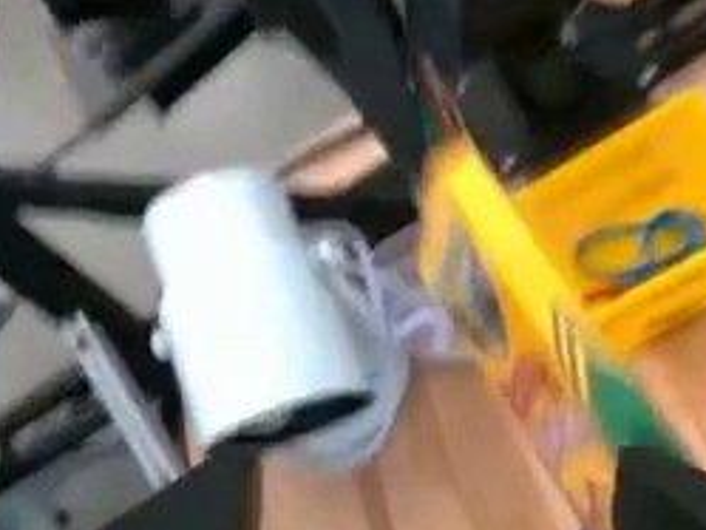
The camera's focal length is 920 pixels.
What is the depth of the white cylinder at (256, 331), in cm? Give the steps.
True span ≈ 16.6 cm
Edges: (204, 173), (290, 434)
Apparent span = √((290 − 204)² + (434 − 173)²) = 275 px
Distance = focal length × true span ÷ apparent span = 920 × 16.6 ÷ 275 = 55.5 cm
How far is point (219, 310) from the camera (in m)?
0.52
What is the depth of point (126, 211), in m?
0.60
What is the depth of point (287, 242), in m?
0.54
